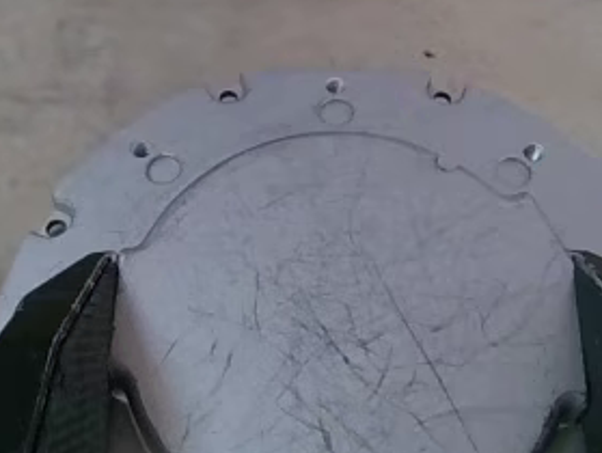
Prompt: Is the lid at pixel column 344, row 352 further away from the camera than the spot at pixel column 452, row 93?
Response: No.

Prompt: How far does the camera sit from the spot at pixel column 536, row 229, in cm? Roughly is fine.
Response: Roughly 11 cm.

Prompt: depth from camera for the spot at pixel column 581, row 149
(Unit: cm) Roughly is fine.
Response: Roughly 12 cm.

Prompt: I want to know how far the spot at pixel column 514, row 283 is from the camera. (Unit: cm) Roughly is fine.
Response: Roughly 11 cm.

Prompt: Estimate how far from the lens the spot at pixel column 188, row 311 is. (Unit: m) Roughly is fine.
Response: Roughly 0.10 m.

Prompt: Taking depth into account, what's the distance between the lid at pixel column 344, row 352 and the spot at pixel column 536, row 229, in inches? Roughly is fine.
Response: Roughly 1 in.

